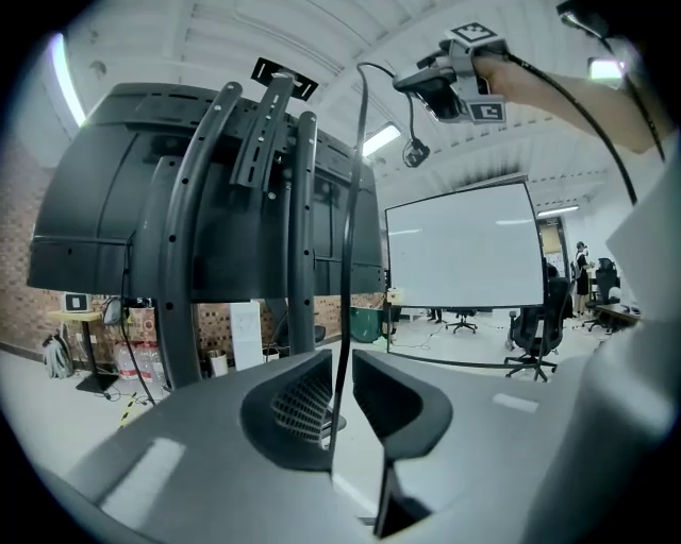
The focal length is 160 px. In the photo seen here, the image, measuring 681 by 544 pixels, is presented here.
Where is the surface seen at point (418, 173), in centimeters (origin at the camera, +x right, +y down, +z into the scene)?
(121.8, -153.0, 210.2)

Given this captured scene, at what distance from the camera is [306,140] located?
30.5cm

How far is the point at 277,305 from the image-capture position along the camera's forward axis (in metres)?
1.84

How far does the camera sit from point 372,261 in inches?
23.69

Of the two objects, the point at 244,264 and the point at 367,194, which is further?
the point at 367,194

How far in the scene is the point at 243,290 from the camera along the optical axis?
0.967ft

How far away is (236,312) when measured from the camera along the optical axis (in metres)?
1.48

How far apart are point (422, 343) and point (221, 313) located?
2.92 m

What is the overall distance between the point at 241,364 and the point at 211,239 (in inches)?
70.02

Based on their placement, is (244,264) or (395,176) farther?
(395,176)

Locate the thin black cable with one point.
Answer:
(348,255)

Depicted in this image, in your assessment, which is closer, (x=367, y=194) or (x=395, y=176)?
(x=367, y=194)

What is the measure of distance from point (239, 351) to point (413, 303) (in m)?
1.77

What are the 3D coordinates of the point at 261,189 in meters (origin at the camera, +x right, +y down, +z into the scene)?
(-0.156, -0.166, 0.281)

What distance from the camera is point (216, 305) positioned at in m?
1.61

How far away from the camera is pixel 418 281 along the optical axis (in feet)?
3.93

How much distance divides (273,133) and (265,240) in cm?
26.7

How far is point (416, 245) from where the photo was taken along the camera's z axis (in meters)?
1.22
